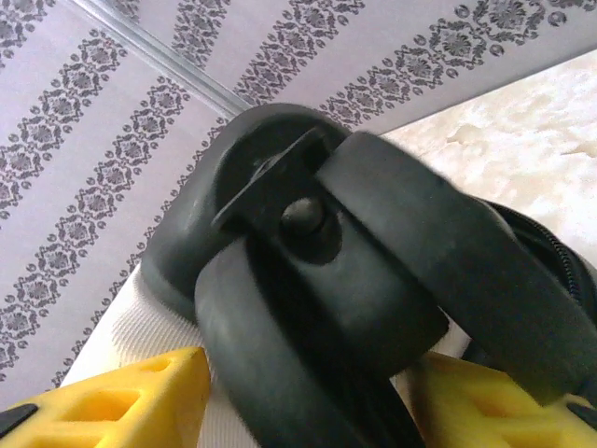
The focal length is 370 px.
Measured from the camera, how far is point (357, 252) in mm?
71

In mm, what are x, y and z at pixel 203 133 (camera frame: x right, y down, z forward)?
(-193, -192, 747)

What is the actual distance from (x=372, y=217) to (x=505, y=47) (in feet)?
1.32

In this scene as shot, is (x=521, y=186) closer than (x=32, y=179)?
Yes

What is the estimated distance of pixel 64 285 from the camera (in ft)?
2.13

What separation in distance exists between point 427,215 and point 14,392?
80.6 centimetres

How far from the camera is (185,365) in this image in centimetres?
7.9

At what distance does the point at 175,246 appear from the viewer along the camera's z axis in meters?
0.09

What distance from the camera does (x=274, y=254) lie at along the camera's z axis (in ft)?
0.26

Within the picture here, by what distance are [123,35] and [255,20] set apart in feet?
1.03

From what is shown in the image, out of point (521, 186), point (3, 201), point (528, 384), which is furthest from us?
point (3, 201)

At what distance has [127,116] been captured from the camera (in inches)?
27.19

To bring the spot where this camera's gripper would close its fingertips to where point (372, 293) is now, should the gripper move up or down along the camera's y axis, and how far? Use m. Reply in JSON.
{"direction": "up", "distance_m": 0.023}

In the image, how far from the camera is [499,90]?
405mm

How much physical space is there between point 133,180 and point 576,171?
675mm

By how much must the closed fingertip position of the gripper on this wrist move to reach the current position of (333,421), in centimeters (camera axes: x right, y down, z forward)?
(0.5, -0.5, -3.6)

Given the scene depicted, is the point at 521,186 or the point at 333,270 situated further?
the point at 521,186

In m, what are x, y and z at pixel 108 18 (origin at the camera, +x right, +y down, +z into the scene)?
(-0.348, -0.384, 0.665)

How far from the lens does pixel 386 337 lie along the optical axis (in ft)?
0.23

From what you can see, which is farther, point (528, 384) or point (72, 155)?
point (72, 155)

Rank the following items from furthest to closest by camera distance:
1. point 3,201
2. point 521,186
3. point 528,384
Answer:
1. point 3,201
2. point 521,186
3. point 528,384

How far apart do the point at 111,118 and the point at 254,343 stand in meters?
0.74

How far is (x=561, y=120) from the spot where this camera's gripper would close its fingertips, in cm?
33.8

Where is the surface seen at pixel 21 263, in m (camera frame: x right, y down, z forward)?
(-0.477, 0.062, 0.626)

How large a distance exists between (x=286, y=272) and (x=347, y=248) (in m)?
0.01

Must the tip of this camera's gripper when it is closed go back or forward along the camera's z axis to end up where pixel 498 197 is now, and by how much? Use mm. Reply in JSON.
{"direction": "forward", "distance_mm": 233}

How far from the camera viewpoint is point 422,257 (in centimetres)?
6.0
